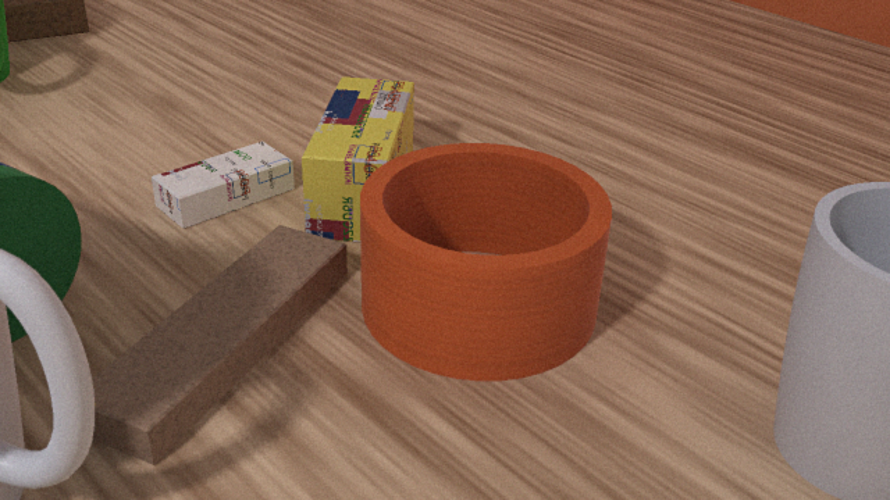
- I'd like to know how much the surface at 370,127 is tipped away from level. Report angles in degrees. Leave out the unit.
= 0
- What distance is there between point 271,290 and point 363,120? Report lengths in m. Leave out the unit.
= 0.104
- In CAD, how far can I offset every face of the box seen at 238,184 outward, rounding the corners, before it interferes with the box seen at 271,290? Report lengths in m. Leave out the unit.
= 0.043
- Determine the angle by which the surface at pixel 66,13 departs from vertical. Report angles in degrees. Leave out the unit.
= 0
